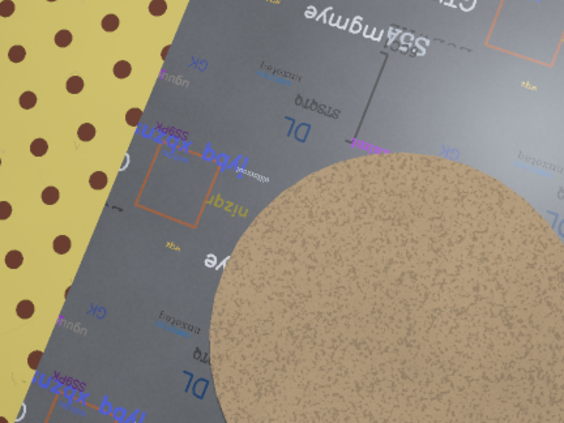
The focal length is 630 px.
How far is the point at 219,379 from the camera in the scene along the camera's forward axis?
0.478ft

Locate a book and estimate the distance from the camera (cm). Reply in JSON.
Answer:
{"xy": [451, 85], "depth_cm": 15.1}

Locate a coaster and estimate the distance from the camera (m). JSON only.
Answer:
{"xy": [401, 345], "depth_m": 0.140}

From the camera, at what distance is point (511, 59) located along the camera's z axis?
0.490 ft

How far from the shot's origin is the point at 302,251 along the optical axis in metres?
0.147

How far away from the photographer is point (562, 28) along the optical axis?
0.487 feet

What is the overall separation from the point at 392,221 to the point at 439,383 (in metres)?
0.038

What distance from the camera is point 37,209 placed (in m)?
0.191

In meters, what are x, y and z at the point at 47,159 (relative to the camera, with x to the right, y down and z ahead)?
(-0.069, -0.015, 0.193)

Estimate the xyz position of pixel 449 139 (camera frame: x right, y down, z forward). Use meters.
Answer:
(0.040, -0.017, 0.149)

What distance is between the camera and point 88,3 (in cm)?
19.8

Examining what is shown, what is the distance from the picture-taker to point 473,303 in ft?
0.454

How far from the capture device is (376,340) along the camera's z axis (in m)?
0.141
